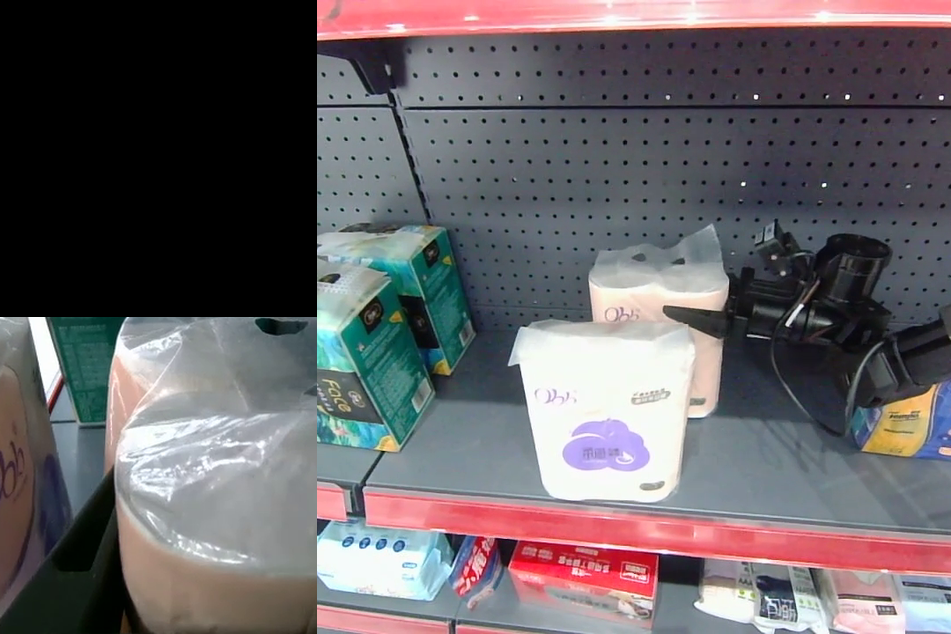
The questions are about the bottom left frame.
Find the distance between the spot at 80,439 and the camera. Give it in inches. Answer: 17.9 inches
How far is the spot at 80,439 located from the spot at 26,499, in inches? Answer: 11.6 inches
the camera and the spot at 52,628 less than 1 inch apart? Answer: no
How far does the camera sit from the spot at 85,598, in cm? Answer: 8.0 centimetres
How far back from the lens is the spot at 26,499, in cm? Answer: 16.9 centimetres
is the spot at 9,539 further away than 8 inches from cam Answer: no
